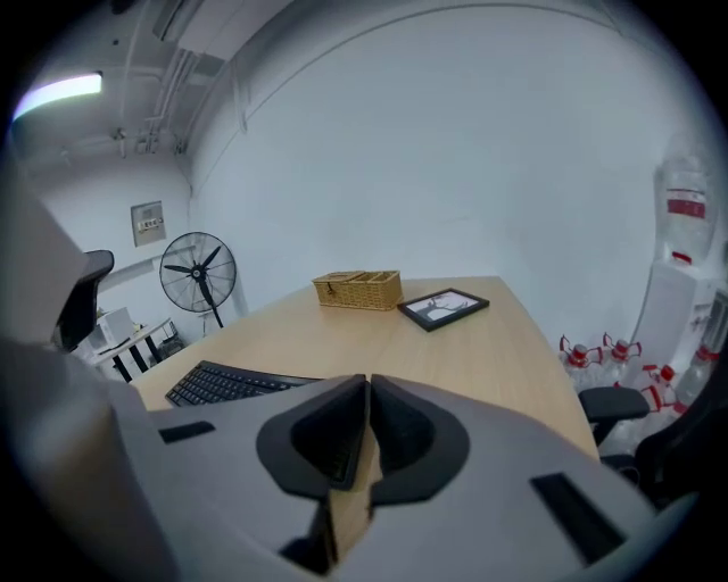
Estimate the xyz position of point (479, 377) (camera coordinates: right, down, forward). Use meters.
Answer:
(0.167, 0.129, 0.213)

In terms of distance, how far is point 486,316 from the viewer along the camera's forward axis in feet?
1.163

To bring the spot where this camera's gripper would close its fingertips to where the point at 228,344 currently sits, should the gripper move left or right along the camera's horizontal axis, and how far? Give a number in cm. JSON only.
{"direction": "left", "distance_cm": 43.9}

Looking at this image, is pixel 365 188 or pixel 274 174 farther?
pixel 274 174

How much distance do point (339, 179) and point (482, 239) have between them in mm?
679

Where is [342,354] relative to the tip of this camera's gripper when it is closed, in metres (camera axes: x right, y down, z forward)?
(-0.044, 0.077, 0.234)

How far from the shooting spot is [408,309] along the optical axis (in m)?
0.447

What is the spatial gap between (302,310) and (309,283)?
46.3 centimetres

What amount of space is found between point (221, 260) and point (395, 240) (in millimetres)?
1726

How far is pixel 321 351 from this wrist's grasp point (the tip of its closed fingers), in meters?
0.281

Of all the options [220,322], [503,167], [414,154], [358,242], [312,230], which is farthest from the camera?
[220,322]

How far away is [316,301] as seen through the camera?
0.685 meters

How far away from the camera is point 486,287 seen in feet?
1.660

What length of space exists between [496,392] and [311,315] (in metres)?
0.529

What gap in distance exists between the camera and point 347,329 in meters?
0.436

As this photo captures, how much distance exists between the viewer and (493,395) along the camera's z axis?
0.591 feet

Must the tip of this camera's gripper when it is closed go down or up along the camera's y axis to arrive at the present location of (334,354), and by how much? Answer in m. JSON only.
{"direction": "down", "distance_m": 0.079}

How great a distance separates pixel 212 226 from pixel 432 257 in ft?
7.540

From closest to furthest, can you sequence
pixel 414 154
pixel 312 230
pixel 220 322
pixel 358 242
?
pixel 414 154 < pixel 358 242 < pixel 312 230 < pixel 220 322

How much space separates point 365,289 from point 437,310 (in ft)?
0.678

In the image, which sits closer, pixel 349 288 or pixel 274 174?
pixel 349 288

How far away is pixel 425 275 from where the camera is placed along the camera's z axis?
711mm

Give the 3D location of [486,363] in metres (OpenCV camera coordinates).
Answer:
(0.192, 0.117, 0.234)

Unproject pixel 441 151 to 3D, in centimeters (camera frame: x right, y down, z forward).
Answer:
(28.1, -52.7, 51.3)

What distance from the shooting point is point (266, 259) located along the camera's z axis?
1.174 meters

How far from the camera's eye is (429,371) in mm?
254

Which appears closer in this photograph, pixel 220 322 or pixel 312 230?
pixel 312 230
